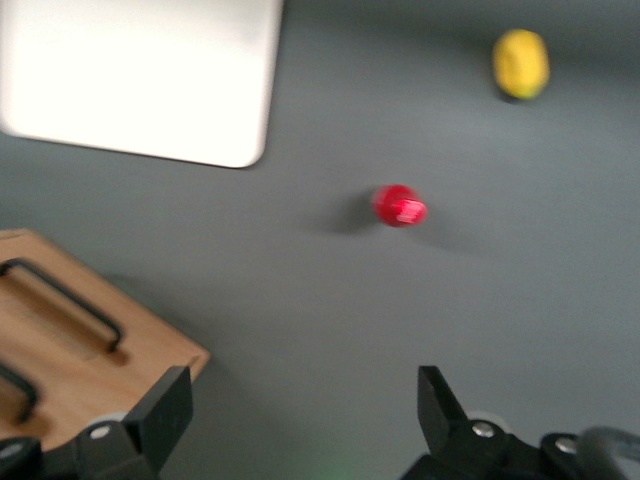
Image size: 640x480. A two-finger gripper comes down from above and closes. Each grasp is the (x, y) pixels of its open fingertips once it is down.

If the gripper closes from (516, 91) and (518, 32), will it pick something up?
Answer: No

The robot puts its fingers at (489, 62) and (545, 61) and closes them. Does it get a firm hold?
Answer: Yes

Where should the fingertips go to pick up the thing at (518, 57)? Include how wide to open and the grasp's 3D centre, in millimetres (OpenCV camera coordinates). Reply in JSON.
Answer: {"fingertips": [[486, 71], [548, 65]], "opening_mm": 86, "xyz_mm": [267, -238, 528]}

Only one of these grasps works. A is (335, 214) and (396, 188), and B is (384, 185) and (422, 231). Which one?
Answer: B

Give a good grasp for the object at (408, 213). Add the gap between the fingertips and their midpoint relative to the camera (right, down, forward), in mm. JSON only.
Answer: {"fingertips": [[371, 222], [430, 190]], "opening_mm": 82, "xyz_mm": [95, -42, 478]}

